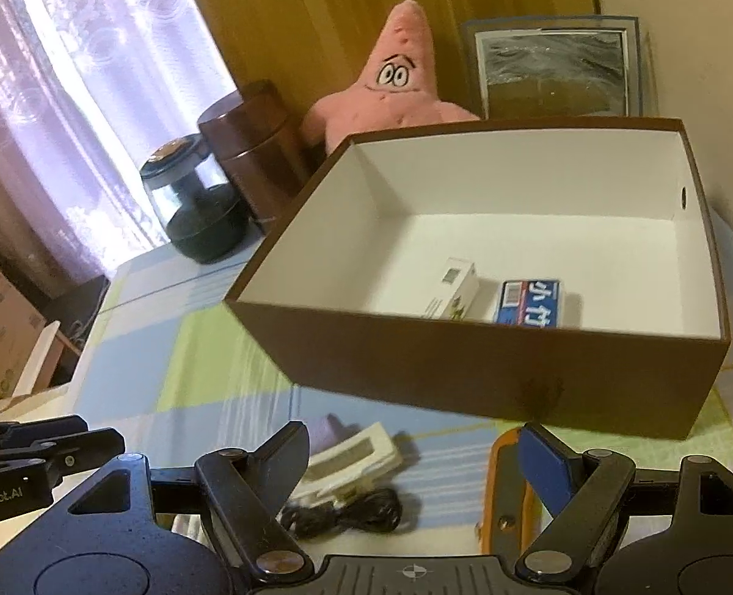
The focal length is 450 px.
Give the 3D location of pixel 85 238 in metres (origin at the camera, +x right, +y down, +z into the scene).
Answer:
(-1.195, -0.260, 1.663)

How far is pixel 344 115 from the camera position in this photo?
506 millimetres

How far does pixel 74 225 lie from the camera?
1.612 meters

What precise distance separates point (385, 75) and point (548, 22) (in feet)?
0.678

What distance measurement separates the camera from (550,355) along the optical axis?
0.767ft

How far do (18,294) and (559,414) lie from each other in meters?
1.863

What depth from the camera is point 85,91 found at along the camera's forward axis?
49.34 inches

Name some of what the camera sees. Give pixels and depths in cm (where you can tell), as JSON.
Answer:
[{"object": "pink plush star", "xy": [397, 82], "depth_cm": 49.1}, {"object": "blue pack", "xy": [531, 302], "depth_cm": 34.3}, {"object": "white carton", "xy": [456, 290], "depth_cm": 37.2}, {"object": "white holder", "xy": [354, 458], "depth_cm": 32.1}, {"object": "brown box", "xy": [476, 376], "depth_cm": 27.9}, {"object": "black cable", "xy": [348, 516]}]

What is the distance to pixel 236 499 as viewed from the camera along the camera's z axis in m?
0.075

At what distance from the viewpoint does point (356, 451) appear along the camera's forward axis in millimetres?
321

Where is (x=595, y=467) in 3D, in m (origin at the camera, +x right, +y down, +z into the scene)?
(0.050, 0.037, 0.086)

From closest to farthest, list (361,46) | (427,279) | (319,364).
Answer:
(319,364)
(427,279)
(361,46)

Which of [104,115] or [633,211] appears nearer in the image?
[633,211]

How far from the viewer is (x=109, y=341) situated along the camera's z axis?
592 mm

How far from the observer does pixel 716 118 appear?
0.325m

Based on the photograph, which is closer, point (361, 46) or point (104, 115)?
point (361, 46)

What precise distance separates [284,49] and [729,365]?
1.955 ft

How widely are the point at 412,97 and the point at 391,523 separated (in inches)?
16.92
